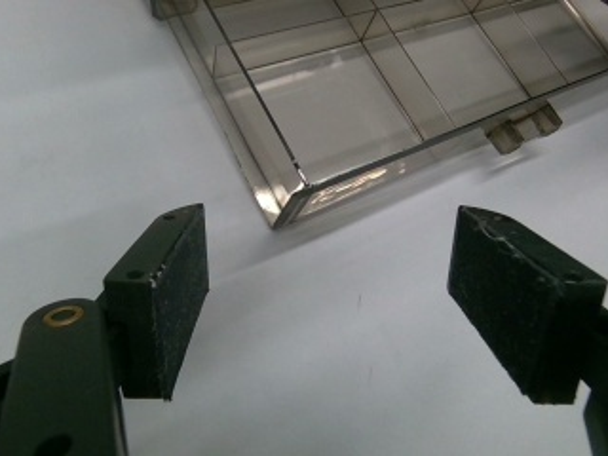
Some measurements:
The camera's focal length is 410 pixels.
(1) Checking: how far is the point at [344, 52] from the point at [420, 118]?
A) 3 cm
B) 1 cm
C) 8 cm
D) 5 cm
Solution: D) 5 cm
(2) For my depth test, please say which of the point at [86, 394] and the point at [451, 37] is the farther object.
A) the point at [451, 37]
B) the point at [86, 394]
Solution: A) the point at [451, 37]
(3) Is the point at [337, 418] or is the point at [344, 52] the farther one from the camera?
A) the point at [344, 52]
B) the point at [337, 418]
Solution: A) the point at [344, 52]
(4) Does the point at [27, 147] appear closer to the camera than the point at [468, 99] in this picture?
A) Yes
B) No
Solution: A) Yes
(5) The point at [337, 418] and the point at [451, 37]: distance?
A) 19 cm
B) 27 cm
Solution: A) 19 cm
